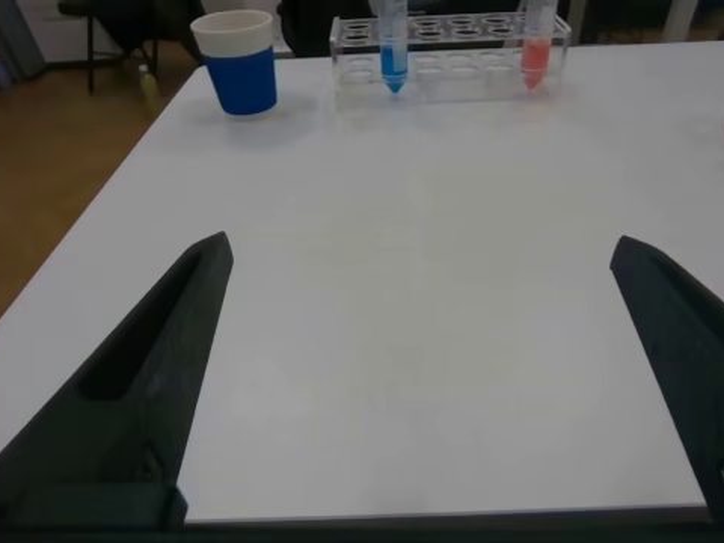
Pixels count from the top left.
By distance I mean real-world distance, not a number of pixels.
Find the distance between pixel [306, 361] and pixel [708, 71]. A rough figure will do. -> Around 579 mm.
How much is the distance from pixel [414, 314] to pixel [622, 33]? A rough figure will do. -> Somewhere around 3276 mm.
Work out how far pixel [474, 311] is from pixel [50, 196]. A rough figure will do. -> 1962 mm or so.
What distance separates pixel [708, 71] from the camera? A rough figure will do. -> Close to 540 mm.
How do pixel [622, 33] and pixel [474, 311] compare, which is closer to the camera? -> Pixel [474, 311], by the look of it.
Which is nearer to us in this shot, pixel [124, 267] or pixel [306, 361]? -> That's pixel [306, 361].
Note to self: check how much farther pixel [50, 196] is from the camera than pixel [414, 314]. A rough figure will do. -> by 1519 mm
